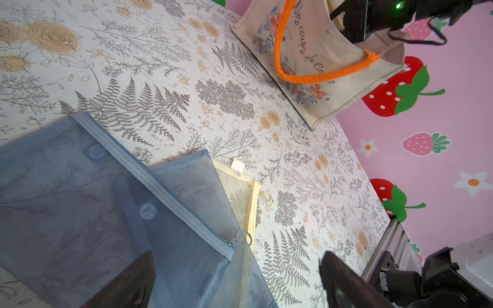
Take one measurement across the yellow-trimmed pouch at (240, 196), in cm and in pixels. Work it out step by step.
Real size ≈ 5.7 cm
Edges: (229, 202), (261, 188)
Size in pixels = √((261 − 229)² + (202 − 188)²) = 35 px
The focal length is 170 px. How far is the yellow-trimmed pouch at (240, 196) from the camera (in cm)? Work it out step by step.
Distance from the camera = focal length × real size ÷ size in pixels = 170 × 5.7 ÷ 35 = 27.7 cm
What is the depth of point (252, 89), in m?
0.397
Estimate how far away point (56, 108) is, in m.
0.182
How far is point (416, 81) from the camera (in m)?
0.496
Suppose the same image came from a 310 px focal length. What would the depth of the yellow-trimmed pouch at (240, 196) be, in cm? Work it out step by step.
Distance from the camera = focal length × real size ÷ size in pixels = 310 × 5.7 ÷ 35 = 50.5 cm
